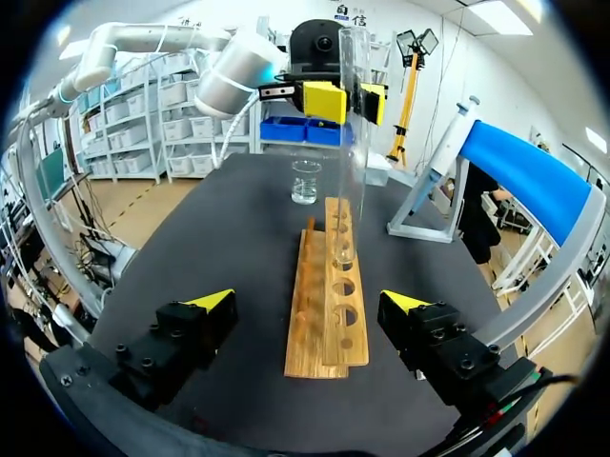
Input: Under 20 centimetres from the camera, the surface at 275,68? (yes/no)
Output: no
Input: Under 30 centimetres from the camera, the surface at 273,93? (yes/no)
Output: yes
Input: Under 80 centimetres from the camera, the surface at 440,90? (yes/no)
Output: no
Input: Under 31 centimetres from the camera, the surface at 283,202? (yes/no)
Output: no
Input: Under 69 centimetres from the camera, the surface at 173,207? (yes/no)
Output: no
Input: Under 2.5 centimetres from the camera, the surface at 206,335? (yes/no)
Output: no
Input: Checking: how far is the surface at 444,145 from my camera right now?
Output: 23.4 centimetres.
